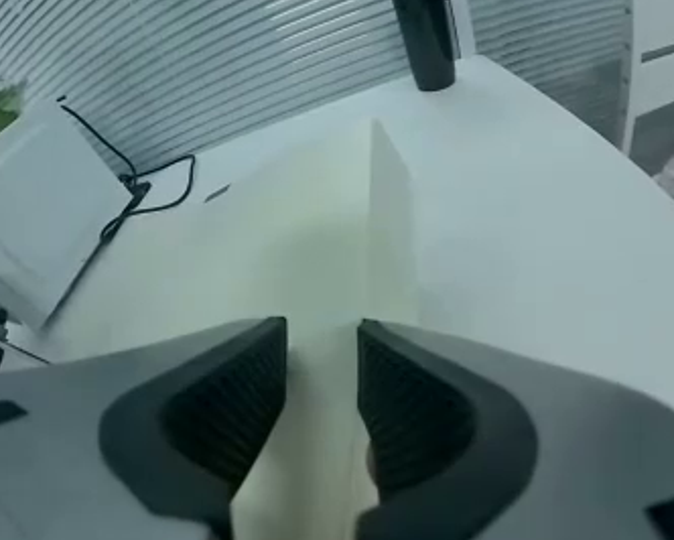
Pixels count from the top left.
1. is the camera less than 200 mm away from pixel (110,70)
no
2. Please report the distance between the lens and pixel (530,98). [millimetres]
324 mm
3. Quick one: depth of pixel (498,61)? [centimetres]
47.0 cm
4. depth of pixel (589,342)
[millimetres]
181 mm
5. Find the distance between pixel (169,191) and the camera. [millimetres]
508 mm
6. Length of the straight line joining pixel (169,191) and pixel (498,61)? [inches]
27.3 in
